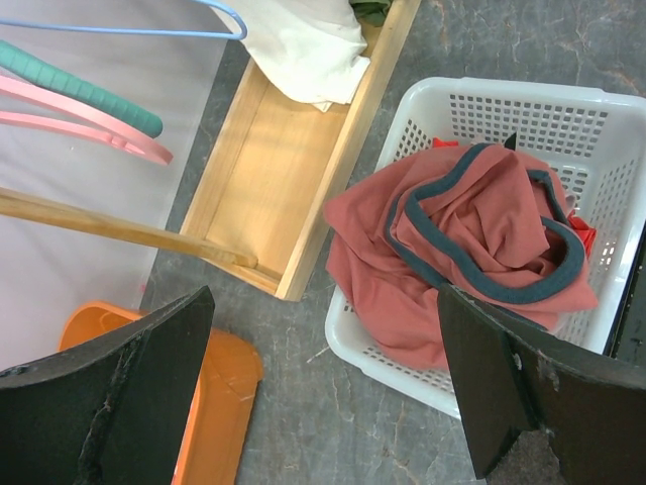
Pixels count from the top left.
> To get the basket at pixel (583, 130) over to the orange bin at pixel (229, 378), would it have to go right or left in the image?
left
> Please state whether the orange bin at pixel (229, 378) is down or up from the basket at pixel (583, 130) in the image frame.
down
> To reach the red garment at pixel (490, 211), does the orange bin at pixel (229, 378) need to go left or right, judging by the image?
right
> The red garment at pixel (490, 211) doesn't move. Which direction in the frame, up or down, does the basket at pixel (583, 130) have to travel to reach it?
down
